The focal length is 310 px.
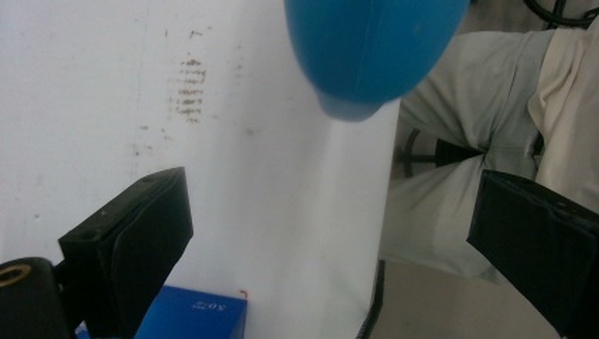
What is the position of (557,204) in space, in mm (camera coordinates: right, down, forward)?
(58, 8, 69)

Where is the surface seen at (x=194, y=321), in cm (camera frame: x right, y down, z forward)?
(-10.7, 15.2, 30.6)

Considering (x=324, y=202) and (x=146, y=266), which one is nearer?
(x=146, y=266)

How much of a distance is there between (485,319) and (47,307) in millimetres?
1229

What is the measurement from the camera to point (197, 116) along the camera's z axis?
35.5cm

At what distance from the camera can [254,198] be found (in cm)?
35.4

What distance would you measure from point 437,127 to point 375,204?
0.245m

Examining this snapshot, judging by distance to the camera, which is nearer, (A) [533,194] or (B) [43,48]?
(A) [533,194]

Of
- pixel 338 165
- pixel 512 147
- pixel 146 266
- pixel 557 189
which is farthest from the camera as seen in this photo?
pixel 512 147

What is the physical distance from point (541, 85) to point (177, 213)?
50.7cm

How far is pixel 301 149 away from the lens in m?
0.349

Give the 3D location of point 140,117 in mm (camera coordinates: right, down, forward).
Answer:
(-188, -61, 359)

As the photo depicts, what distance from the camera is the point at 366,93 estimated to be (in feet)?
0.302

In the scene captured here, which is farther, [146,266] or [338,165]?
[338,165]

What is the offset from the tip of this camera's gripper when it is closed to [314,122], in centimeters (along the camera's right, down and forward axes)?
(0.6, -6.2, 23.4)

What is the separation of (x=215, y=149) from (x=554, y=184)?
16.24 inches

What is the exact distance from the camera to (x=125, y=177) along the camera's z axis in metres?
0.362

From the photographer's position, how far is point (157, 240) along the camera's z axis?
78 millimetres

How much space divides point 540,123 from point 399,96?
0.429m

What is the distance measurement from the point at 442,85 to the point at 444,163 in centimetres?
17.2

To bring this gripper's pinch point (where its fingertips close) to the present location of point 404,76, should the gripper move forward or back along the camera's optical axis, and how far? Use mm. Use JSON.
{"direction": "back", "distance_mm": 27}

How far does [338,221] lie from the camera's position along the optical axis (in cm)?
34.9

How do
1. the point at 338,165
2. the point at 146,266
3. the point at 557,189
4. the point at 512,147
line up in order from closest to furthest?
the point at 146,266
the point at 338,165
the point at 557,189
the point at 512,147

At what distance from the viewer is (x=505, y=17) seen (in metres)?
0.970

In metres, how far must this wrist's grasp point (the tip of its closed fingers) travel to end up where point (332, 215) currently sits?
0.241

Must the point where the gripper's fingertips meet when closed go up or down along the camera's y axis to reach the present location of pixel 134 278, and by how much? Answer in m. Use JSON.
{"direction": "down", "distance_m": 0.017}

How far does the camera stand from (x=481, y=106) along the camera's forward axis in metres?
0.460
